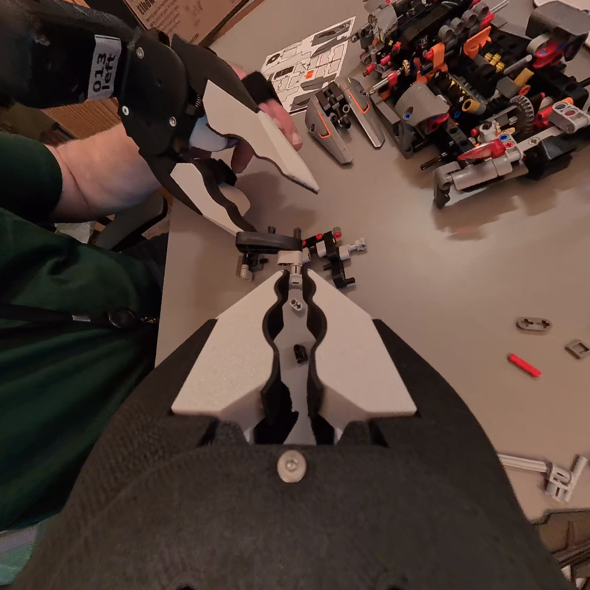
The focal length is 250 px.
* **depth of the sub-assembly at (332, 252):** 8.3 inches
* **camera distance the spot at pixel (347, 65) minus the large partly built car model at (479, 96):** 4.8 inches
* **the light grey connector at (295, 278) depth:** 5.7 inches
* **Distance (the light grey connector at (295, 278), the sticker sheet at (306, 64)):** 15.2 inches
